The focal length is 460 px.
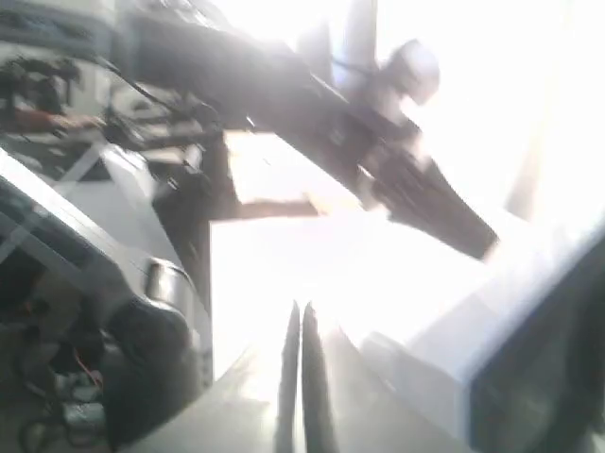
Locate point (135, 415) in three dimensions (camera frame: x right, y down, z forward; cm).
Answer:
(-16.2, 20.5, 46.2)

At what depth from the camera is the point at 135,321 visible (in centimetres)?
43.1

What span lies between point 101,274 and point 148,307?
0.05 meters

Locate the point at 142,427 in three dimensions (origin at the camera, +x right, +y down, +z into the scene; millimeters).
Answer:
(-157, 217, 464)

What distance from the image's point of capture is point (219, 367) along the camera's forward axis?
0.61 meters

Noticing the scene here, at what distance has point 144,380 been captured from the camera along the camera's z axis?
17.76 inches

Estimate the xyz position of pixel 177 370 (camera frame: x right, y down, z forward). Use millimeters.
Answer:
(-120, 159, 455)

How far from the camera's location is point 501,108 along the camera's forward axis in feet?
4.47

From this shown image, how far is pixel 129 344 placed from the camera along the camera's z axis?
43.9 centimetres

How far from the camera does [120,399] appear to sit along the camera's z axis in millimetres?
456

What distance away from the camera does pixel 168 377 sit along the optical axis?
1.491ft

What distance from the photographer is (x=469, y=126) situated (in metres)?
1.49

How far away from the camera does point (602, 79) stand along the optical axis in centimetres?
103.0
